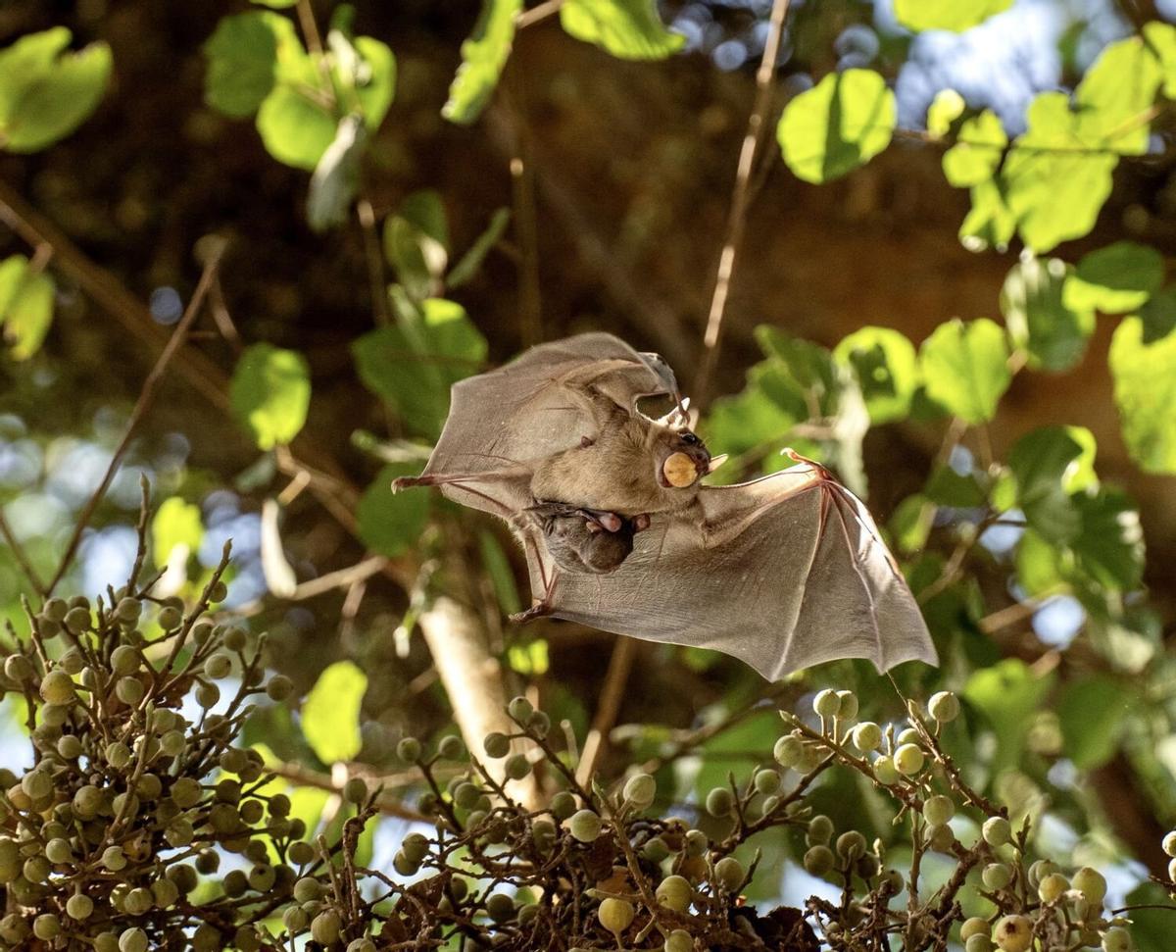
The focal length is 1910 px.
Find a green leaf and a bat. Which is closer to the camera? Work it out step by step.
Green leaf: pixel (421, 363), depth ≈ 145.8 cm
Bat: pixel (686, 530), depth ≈ 119.9 cm
Depths: 119.9 < 145.8
Answer: bat
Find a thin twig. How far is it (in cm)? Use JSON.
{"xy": [140, 406], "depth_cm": 130.2}
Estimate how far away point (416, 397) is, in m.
1.467
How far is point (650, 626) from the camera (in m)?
1.172
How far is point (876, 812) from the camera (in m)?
1.308
